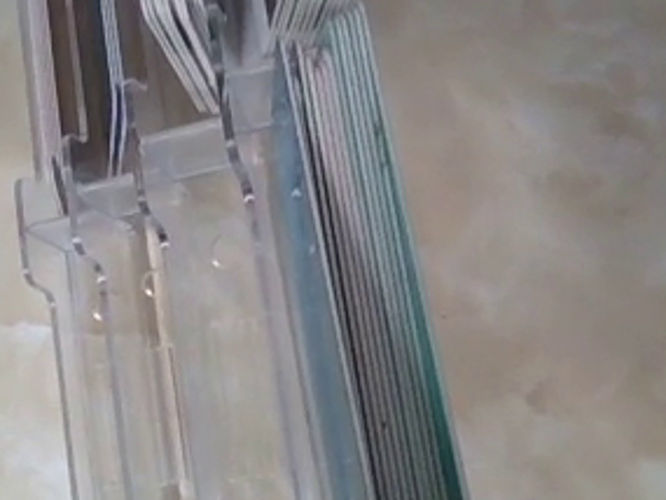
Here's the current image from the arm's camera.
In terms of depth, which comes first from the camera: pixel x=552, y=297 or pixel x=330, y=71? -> pixel x=330, y=71
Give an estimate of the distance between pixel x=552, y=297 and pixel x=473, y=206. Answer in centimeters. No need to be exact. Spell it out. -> three centimetres
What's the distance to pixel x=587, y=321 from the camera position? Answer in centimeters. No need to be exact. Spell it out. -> twenty-two centimetres
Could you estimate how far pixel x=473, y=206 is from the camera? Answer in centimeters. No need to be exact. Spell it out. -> twenty-three centimetres
